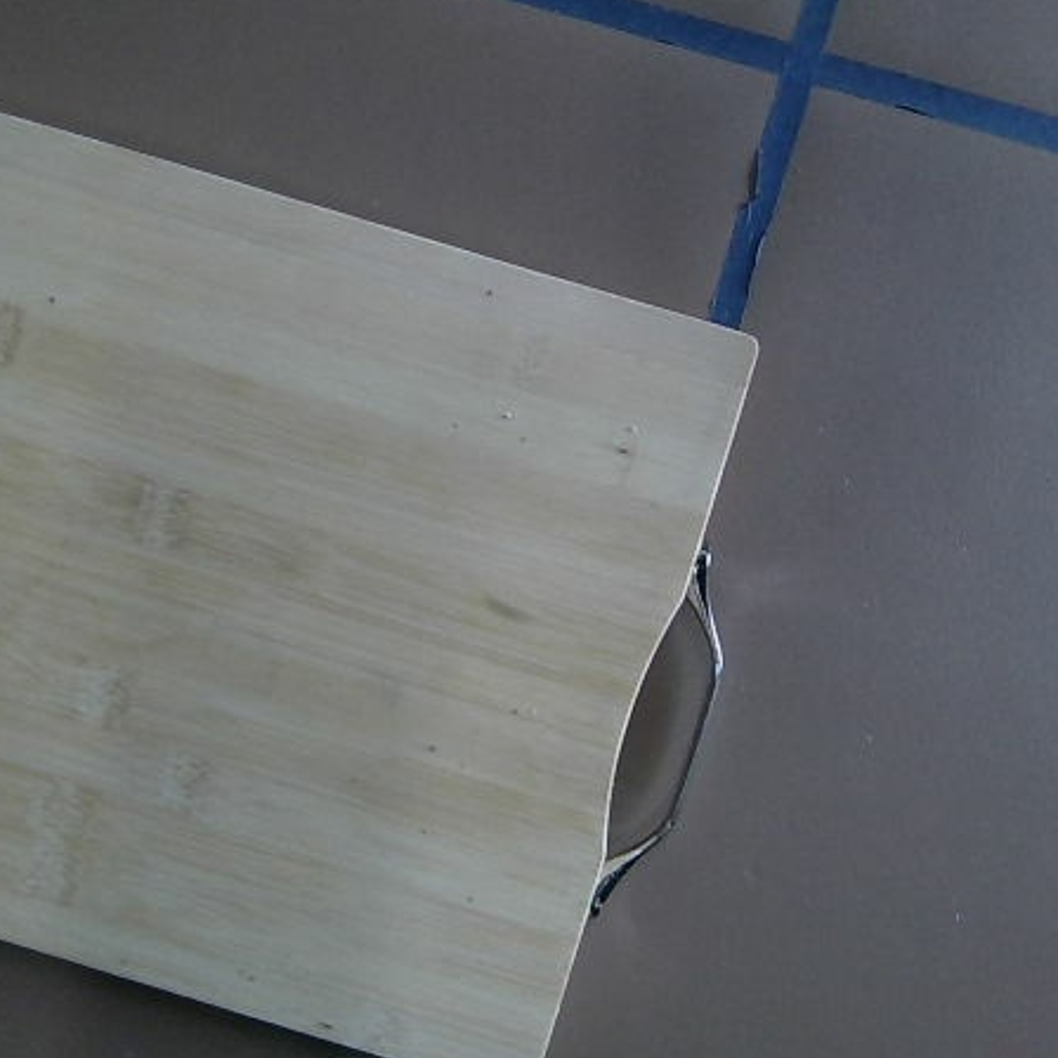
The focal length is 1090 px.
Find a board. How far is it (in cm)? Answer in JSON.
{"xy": [239, 534], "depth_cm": 33.1}
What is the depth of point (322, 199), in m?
0.339
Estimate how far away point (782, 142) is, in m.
0.336
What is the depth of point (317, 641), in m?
0.331
